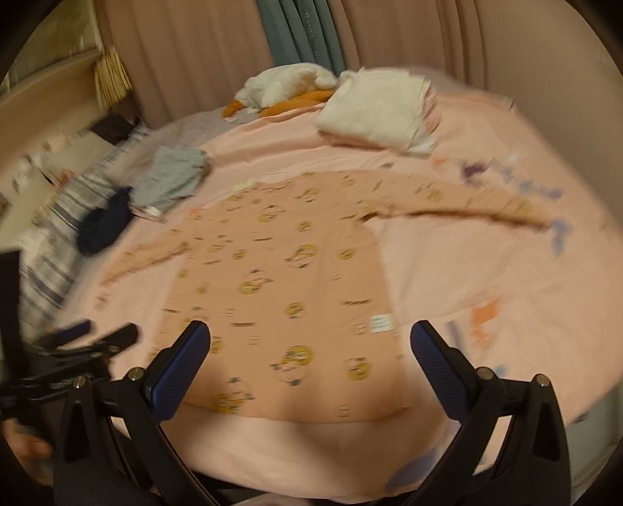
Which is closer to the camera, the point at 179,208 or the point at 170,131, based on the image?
the point at 179,208

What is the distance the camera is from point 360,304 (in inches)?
9.17

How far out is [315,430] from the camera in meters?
0.164

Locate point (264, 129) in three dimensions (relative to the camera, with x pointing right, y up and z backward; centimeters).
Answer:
(-12.3, 33.0, -55.4)

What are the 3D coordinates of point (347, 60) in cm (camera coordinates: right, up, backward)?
(14.9, 81.0, -73.6)

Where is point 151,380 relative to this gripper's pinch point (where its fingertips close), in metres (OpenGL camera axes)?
(-0.056, -0.007, 0.070)

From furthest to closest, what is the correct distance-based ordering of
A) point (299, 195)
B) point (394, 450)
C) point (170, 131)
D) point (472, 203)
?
1. point (170, 131)
2. point (299, 195)
3. point (472, 203)
4. point (394, 450)

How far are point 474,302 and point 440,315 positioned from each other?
41mm

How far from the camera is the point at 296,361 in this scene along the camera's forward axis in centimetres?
20.1

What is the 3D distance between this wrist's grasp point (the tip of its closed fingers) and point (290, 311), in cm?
11.4

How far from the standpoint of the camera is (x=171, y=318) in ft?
0.873

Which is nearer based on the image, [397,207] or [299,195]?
[397,207]

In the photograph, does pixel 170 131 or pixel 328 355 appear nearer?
pixel 328 355

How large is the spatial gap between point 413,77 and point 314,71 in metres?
0.294

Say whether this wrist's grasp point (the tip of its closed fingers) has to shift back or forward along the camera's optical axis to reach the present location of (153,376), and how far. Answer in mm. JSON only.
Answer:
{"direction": "back", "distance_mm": 67}

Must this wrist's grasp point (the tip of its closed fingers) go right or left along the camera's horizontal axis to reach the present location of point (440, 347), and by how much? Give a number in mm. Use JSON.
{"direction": "right", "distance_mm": 50}

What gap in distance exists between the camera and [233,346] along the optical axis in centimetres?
22.1

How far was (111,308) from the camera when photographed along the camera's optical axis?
31.9 cm

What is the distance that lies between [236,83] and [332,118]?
87.5cm

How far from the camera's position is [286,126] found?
21.24 inches

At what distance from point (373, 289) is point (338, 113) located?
15.82 inches

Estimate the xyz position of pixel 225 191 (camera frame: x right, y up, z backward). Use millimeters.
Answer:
(-192, 143, -494)

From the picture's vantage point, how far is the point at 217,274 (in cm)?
29.9

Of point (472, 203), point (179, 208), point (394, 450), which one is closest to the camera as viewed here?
point (394, 450)

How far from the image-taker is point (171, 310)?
0.277 metres

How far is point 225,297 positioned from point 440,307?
0.240 metres

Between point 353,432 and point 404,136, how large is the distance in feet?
1.561
